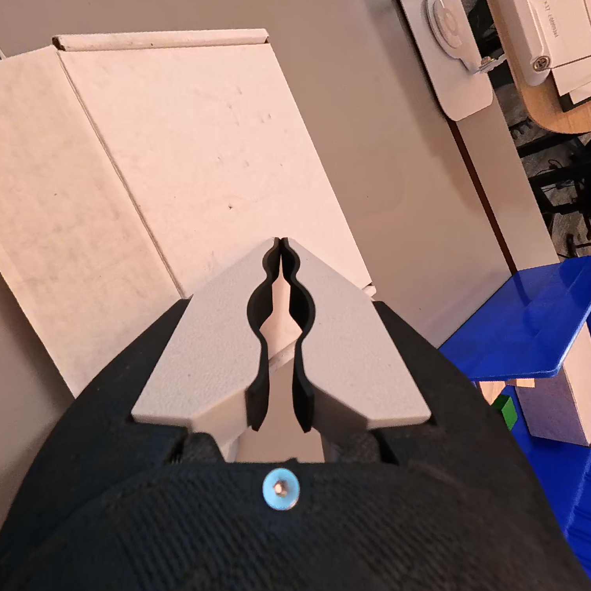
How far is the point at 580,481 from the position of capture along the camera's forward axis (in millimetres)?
358

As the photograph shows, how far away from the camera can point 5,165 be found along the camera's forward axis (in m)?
0.103

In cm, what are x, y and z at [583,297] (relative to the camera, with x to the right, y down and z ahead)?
(25.3, -0.1, 29.2)

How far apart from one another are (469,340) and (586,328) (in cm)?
21.3

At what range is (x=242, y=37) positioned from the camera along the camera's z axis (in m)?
0.147

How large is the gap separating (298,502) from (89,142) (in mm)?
131

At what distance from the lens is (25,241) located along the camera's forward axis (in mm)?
106

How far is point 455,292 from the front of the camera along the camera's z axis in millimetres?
350

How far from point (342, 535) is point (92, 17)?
0.806 feet

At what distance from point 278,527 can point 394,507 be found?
0.018 metres

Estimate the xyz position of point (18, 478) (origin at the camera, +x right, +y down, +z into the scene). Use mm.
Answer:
(-116, 76, 134)

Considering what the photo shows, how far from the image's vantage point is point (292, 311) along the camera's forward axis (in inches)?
4.44

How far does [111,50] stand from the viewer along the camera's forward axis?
11.3cm

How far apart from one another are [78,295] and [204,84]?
0.106m

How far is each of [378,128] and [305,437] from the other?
0.277 m

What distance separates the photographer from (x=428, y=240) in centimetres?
32.9

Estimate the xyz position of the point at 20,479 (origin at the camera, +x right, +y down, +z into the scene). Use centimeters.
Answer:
(-11.6, 7.6, 13.4)

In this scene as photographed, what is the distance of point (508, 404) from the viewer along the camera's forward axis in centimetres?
33.3
